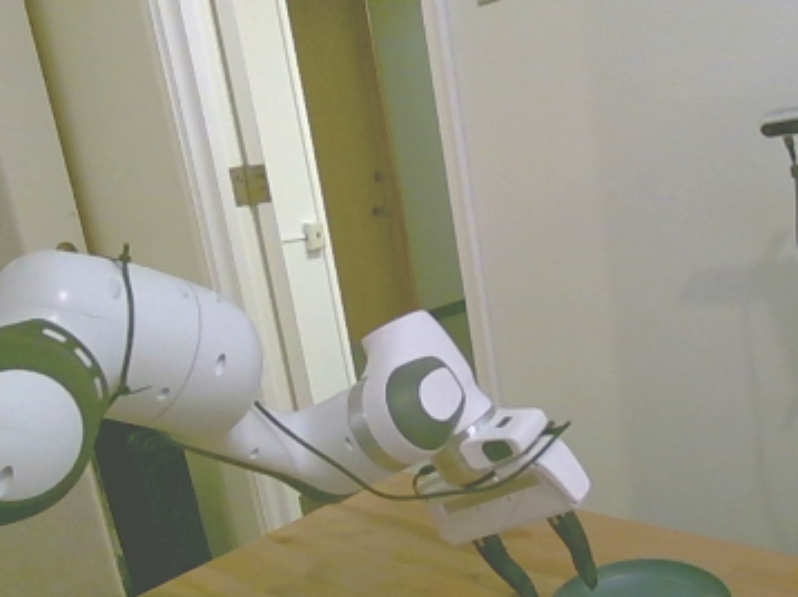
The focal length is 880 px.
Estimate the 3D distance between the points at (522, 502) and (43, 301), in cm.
50.4
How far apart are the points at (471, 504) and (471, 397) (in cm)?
12.6
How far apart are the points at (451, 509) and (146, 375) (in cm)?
44.8
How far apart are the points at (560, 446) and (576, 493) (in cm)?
5.0
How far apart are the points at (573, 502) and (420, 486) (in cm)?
20.2
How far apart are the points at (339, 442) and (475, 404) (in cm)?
15.1
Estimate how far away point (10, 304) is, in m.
0.53
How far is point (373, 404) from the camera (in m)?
0.79
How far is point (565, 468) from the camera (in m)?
0.87
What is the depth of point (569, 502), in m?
0.87
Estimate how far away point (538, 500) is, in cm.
89.2
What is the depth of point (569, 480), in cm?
87.0
